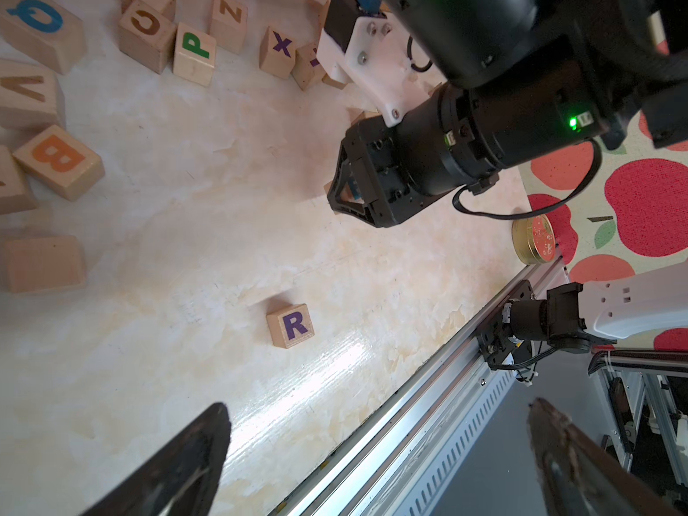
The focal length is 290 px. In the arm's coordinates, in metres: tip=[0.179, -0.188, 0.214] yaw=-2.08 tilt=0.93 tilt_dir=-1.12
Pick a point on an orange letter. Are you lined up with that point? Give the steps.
Orange letter: pixel (53, 149)
Spot straight below the gripper: (230, 361)
Error right in the picture ≈ -0.124 m
Error up in the picture ≈ 0.129 m
Picture right, in the arm's axes = (cos(yaw), sin(yaw)) = (cos(-2.08), sin(-2.08)) = (-0.487, -0.873)
Picture up, in the arm's axes = (-sin(yaw), cos(yaw)) = (0.873, -0.487)
Move = error right · picture right + error up · picture up = -0.124 · (-0.487, -0.873) + 0.129 · (0.873, -0.487) = (0.173, 0.045) m
Target = tip + move = (0.179, -0.188) + (0.173, 0.045) = (0.352, -0.143) m
Distance to move = √(0.173² + 0.045²) = 0.179 m
Lined up (within 0.02 m)? 0.179 ≥ 0.02, so no
